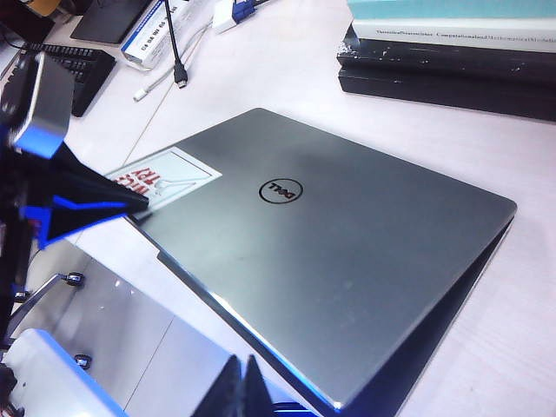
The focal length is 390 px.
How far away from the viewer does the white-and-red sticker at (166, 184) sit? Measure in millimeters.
That's 372mm.
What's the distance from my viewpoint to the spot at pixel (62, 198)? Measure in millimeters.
It's 279mm away.
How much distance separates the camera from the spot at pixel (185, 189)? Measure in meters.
Looks like 0.362m.
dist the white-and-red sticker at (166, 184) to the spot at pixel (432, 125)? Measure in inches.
It's about 10.6in.
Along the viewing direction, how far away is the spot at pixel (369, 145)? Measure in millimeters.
I'd say 428mm.
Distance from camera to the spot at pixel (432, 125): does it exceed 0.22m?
yes
